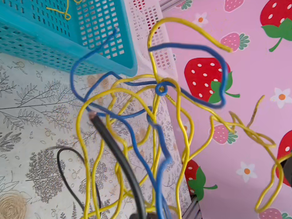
> which is deeper pixel (29, 59) or pixel (90, 38)
pixel (90, 38)
> Pixel (34, 184) — depth (centimeters)?
25.5
> In this picture, how far from the camera is pixel (63, 167) (centimeters)?
29.9
> which of pixel (290, 167) and pixel (207, 15) does the camera see from farther away
pixel (207, 15)
